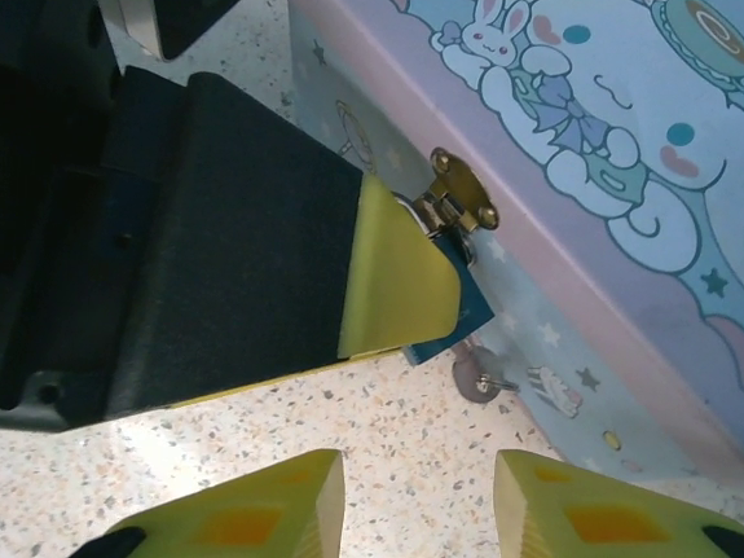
If the camera had to face away from the rectangular tin at x=616, y=127, which way would it rotate, right or left? Answer in JSON. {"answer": "left"}
Where, right or left, would the rectangular tin at x=616, y=127 be in a top-bottom flipped copy of the picture? Answer in JSON. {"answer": "right"}
